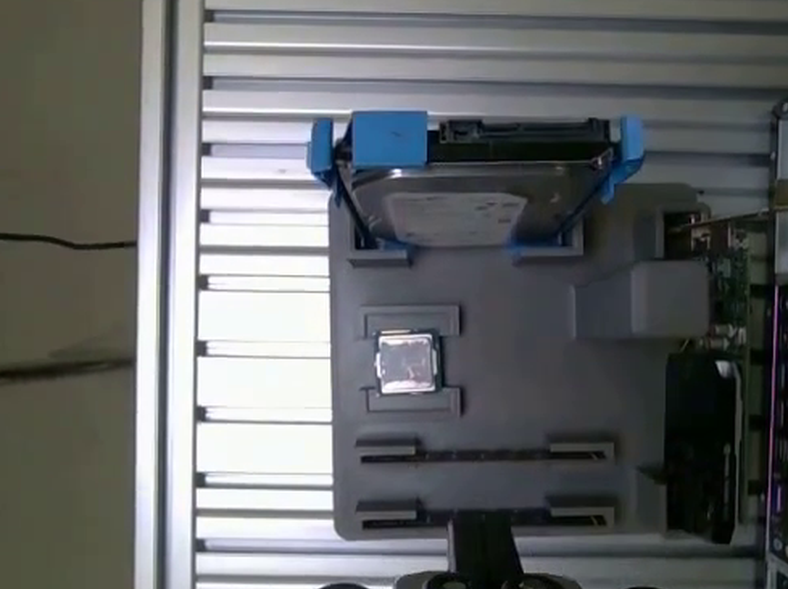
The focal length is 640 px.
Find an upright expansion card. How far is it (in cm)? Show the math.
Position in the image: (703, 435)
Opposite edges: (717, 219), (717, 541)
Size in pixels = 541 - 219 = 322 px
Actual size ≈ 15.5 cm
Depth = focal length · actual size / size in pixels = 640 · 15.5 / 322 = 30.8 cm
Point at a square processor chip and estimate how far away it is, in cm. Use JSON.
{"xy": [405, 362], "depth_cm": 36.1}
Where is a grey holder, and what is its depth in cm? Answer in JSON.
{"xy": [514, 354], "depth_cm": 37.2}
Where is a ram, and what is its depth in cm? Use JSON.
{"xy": [482, 451], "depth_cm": 37.2}
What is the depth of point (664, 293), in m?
0.24
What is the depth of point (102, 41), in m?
1.18
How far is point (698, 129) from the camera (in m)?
0.38
